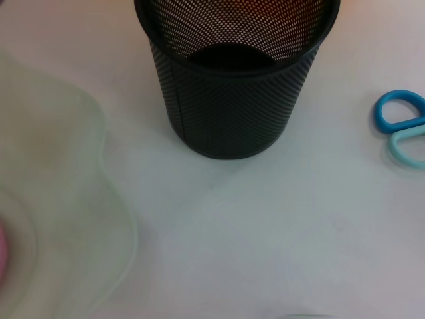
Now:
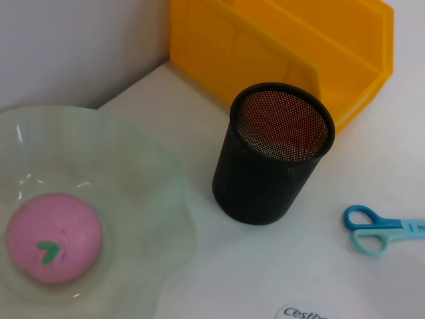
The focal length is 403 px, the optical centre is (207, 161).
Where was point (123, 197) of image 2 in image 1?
[39, 160]
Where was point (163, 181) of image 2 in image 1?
[78, 133]
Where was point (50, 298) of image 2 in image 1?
out of view
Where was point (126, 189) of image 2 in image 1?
[39, 148]
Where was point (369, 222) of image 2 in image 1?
[414, 116]
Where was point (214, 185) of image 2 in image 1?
[169, 114]
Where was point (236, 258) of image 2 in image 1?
[219, 214]
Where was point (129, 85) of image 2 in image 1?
out of view
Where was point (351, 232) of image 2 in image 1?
[388, 137]
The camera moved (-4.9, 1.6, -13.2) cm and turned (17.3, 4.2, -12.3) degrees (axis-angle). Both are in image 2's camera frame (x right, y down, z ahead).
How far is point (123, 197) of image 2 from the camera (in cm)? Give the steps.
Same point in image 1: (39, 160)
Lens distortion: small
With the camera's turn undone = (39, 160) rotated by (-17.3, -4.2, 12.3) degrees = (-12, 244)
Disparity in x = -12 − 123 = -135 px
Pixels from centre = -12 − 207 = -219 px
Depth = (focal length × move right − pixels from centre × move ahead) / disparity = (403 × (-4.9) − (-219) × (-13.2)) / (-135) = (-1974.7 − 2890.8) / (-135) = -4865.5 / (-135) = 36.0 cm
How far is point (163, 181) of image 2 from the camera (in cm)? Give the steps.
Same point in image 1: (78, 133)
Lens distortion: small
With the camera's turn undone = (78, 133) rotated by (-17.3, -4.2, 12.3) degrees = (38, 225)
Disparity in x = 38 − 163 = -125 px
Pixels from centre = 38 − 207 = -169 px
Depth = (focal length × move right − pixels from centre × move ahead) / disparity = (403 × (-4.9) − (-169) × (-13.2)) / (-125) = (-1974.7 − 2230.8) / (-125) = -4205.5 / (-125) = 33.6 cm
